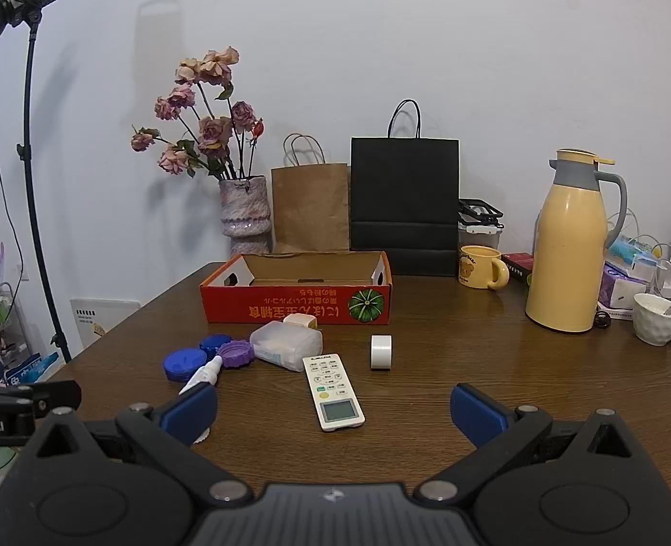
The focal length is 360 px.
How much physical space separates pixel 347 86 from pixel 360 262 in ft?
1.530

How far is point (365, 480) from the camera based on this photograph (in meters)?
0.281

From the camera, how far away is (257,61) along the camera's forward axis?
85.1 cm

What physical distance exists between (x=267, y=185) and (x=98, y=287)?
0.811 meters

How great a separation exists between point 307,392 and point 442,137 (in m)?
0.725

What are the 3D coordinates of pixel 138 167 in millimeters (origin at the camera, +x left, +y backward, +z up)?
(629, -994, 351)

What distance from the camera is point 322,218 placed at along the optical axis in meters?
0.887

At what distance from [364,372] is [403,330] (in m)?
0.139

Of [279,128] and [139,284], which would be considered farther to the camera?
[139,284]

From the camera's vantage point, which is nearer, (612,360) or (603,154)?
(612,360)

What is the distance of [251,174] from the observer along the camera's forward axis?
954 mm

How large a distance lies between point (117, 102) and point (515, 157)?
4.033ft

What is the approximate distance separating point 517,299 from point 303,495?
73.0 cm

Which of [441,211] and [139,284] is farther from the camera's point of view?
[139,284]

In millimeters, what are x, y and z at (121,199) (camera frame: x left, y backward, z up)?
(719, -1037, 262)

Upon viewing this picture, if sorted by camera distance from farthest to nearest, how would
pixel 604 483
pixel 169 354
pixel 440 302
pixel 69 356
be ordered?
pixel 69 356
pixel 440 302
pixel 169 354
pixel 604 483

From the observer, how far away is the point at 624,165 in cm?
75.9

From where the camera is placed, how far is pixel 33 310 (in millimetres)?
1286

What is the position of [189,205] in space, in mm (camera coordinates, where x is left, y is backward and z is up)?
(439, -1009, 211)

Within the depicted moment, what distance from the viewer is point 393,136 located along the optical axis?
2.842 feet

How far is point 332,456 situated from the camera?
31.2 cm

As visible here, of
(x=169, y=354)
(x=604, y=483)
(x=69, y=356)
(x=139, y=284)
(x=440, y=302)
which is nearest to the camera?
(x=604, y=483)

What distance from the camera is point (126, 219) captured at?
1.058 m
